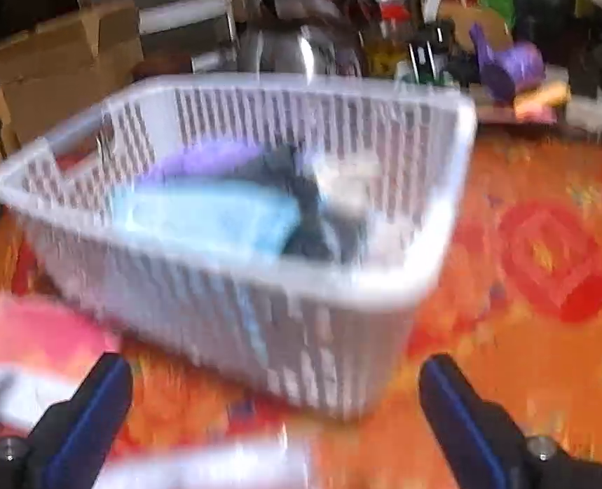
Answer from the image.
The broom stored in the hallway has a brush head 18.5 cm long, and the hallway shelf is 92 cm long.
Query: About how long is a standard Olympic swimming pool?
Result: A standard Olympic swimming pool is 50 metres long.
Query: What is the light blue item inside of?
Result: The light blue item is inside a white plastic basket.
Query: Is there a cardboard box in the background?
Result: Yes, there is a brown cardboard box in the background.
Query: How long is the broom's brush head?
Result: 18.5 cm
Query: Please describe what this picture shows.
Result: A blurry view shows a basket holding a few soft-looking items on a colourful patterned surface, with assorted clutter behind it and two dark gripper fingers at the bottom edge.
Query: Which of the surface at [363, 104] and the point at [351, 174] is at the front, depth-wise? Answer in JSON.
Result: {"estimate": "point at [351, 174]"}
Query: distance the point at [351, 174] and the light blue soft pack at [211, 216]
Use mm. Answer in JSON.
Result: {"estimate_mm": 85}
